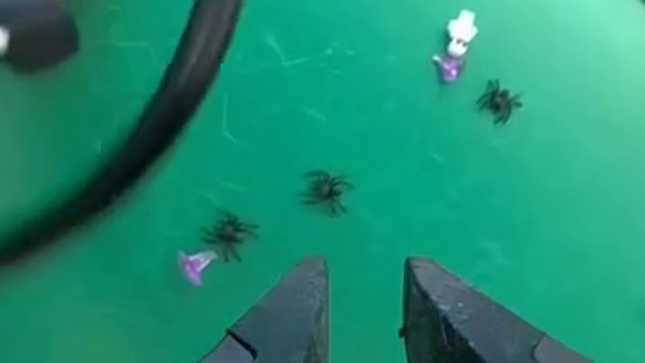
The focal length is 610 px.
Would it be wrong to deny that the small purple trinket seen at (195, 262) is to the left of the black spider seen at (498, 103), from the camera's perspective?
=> yes
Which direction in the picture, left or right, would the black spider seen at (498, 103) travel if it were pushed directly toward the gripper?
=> left
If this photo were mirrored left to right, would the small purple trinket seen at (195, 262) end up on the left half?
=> no
